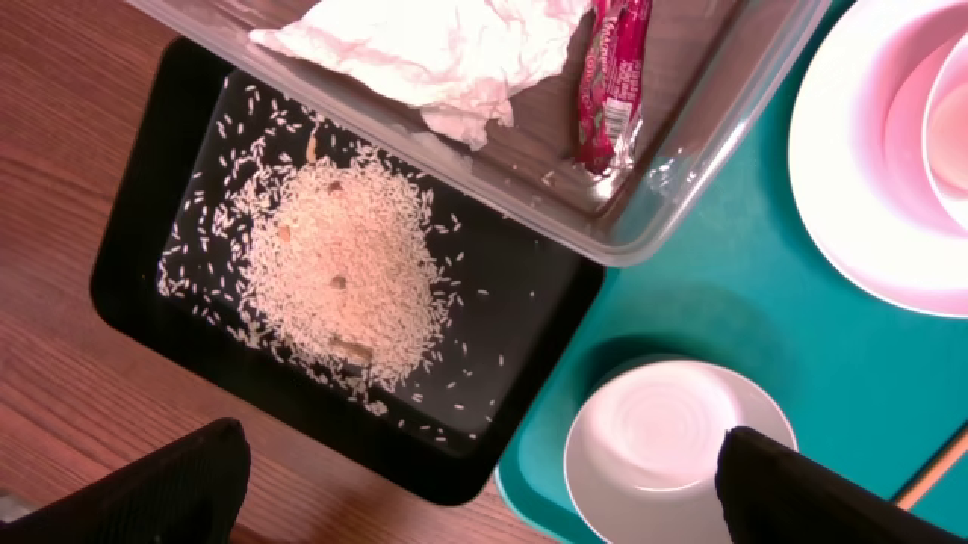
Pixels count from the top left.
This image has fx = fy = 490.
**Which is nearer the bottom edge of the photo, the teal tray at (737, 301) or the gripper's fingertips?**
The gripper's fingertips.

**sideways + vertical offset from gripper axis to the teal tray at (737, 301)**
Right by 0.149 m, then down by 0.070 m.

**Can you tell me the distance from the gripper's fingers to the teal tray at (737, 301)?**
Approx. 0.246 m.

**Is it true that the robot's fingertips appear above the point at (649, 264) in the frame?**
No.

